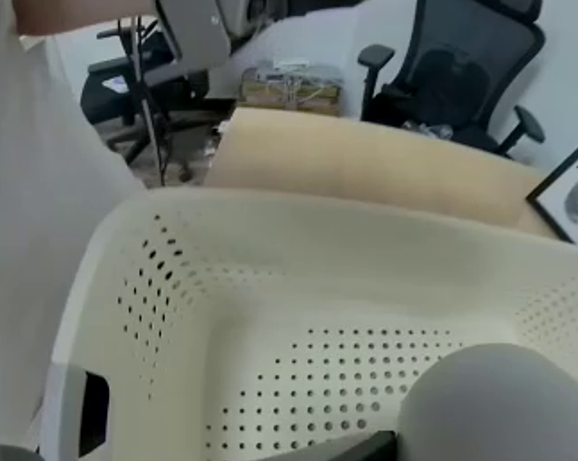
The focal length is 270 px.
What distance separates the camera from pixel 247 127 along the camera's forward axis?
47.8 cm

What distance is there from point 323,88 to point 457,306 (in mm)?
1642

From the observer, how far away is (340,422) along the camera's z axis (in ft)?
0.635

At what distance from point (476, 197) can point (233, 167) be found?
379 millimetres

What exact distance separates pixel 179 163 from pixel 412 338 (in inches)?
65.03

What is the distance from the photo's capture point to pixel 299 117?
0.489 m

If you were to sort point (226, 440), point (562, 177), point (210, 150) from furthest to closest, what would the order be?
point (210, 150), point (562, 177), point (226, 440)

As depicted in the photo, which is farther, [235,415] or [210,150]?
[210,150]

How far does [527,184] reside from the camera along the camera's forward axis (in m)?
0.407

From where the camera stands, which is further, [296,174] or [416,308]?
[296,174]

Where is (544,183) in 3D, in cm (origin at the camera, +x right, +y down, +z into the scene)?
(43.2, -11.8, 34.9)

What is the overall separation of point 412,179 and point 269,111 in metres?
0.274

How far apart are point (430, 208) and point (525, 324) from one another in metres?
0.211

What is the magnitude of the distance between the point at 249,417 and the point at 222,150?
36.5 cm

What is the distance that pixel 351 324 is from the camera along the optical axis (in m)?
0.250

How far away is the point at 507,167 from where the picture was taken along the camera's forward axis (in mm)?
435

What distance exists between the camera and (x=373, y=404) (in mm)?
201

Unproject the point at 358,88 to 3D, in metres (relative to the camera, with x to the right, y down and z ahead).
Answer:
(0.361, -0.875, 1.609)

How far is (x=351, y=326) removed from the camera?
24.9cm

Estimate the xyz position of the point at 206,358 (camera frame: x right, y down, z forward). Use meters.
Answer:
(-0.083, 0.112, 0.245)

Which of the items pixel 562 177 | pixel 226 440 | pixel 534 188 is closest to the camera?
pixel 226 440

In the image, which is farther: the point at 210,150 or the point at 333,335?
the point at 210,150

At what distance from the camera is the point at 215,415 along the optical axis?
213 millimetres
